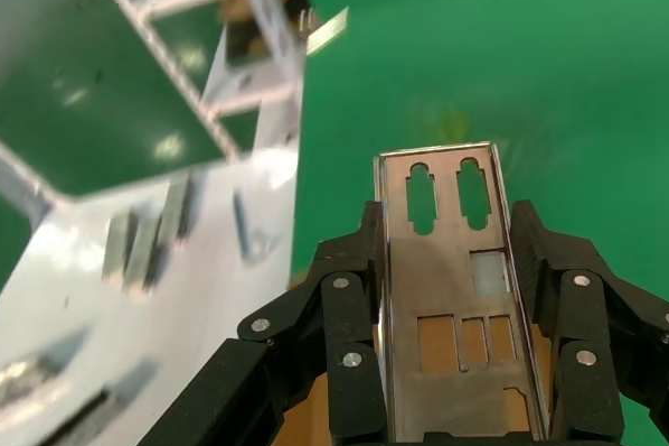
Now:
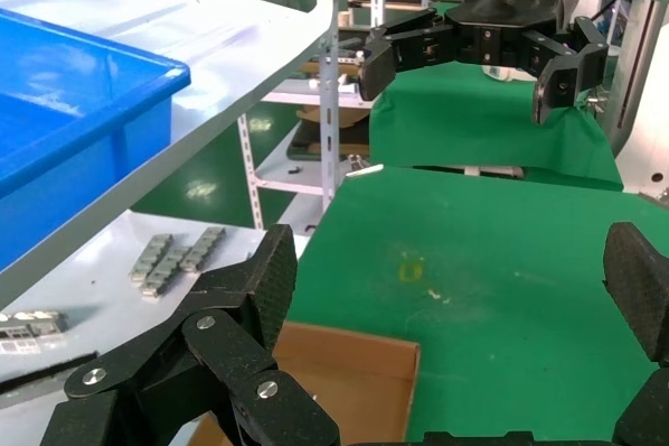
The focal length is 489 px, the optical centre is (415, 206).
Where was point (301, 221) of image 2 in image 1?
[280, 131]
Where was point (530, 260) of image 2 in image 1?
[599, 55]
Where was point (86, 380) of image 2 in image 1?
on the gripper
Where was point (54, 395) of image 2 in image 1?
out of view
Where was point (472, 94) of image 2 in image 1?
out of view
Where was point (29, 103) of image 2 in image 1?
out of view
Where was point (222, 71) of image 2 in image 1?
out of view
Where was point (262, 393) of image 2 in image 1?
on the gripper
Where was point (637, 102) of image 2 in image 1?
out of view
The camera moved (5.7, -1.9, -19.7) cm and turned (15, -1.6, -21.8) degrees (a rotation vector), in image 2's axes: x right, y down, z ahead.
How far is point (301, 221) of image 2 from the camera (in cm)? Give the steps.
Match in image 1: (280, 131)
Lens distortion: small
With the camera's turn undone = (280, 131) rotated by (-15, 1.6, 21.8) degrees = (309, 216)
Disparity in x = 309 - 301 = 8 px, too small to triangulate
Depth by eye ≈ 196.7 cm
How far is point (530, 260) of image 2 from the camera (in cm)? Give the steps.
Match in image 1: (599, 55)
Lens distortion: small
With the camera's turn undone = (599, 55) rotated by (-15, 1.6, 21.8) degrees = (628, 263)
Disparity in x = 628 - 530 = 98 px
Pixels from centre = 628 - 415 = 213 px
Depth = (focal length × move right - pixels from centre × move ahead) / disparity = (489 × 5.7 - 213 × (-19.7)) / 98 = (2787.3 - (-4196.1)) / 98 = 6983.4 / 98 = 71.3 cm
